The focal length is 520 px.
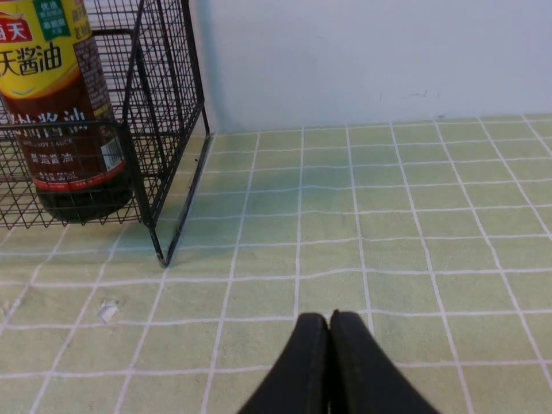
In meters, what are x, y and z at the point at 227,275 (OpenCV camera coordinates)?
(-0.036, 0.050, 0.388)

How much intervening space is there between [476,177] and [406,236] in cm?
11.4

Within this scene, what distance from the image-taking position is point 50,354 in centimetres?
34.1

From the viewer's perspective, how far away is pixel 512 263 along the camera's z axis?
0.369m

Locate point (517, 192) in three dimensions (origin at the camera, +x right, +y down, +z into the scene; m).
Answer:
(0.210, -0.012, 0.444)

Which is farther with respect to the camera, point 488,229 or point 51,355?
point 488,229

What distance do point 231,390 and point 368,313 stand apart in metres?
0.102

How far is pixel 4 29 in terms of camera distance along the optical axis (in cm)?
30.8

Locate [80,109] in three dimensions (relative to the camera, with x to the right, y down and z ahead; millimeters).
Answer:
(-124, -62, 345)

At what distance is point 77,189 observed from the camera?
1.259ft

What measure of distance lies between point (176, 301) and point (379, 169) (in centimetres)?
23.5

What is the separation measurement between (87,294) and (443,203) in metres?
0.291

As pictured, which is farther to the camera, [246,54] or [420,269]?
[246,54]

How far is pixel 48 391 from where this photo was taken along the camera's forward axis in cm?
31.7

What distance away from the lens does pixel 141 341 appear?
1.121 ft

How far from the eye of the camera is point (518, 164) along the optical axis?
0.484m

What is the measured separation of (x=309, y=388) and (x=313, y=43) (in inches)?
19.79

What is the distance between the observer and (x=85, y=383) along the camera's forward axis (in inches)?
12.52

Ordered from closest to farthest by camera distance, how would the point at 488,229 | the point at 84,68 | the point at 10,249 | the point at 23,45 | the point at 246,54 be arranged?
the point at 23,45 → the point at 84,68 → the point at 488,229 → the point at 10,249 → the point at 246,54

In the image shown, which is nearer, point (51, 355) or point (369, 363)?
point (369, 363)

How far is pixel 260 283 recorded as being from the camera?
377 millimetres

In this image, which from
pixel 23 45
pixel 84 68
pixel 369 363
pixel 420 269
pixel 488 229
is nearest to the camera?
pixel 369 363

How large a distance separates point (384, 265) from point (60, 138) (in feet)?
0.786
